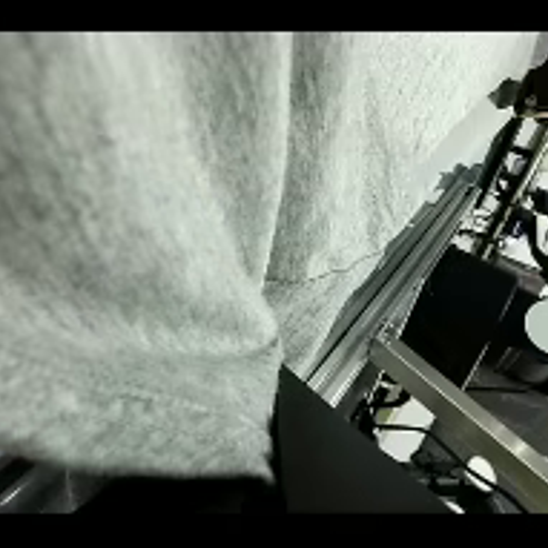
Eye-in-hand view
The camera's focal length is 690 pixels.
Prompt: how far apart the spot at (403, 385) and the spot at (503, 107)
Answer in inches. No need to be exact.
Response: 16 in.

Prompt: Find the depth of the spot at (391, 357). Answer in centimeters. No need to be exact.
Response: 47 cm.

